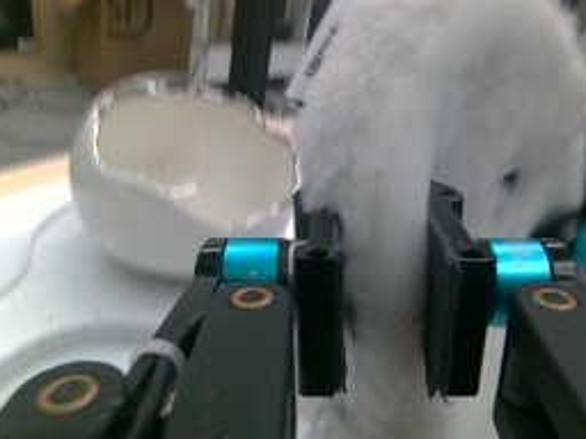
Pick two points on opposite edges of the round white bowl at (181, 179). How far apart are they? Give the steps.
True size ≈ 12.5 cm
Edge pixels: (183, 78), (183, 277)
Size in pixels = 277 − 78 = 199 px
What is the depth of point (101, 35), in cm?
230.4
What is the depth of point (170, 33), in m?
2.351
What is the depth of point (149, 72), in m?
2.433
